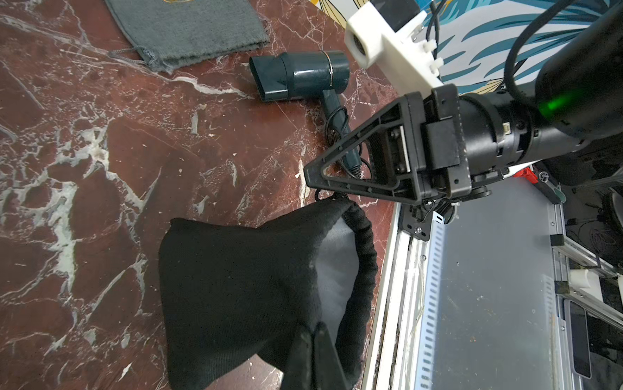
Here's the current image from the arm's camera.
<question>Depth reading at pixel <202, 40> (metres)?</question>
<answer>0.362 metres</answer>
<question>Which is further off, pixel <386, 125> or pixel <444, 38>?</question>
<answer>pixel <444, 38></answer>
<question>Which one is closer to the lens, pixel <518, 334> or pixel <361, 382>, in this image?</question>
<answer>pixel <361, 382></answer>
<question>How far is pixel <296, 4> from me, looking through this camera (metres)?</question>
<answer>0.481 metres</answer>
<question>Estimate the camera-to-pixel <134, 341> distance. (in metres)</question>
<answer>0.255 metres</answer>
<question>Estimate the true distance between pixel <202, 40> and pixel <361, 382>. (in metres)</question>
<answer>0.536 metres</answer>
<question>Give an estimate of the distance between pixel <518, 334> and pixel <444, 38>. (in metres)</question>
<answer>0.623 metres</answer>
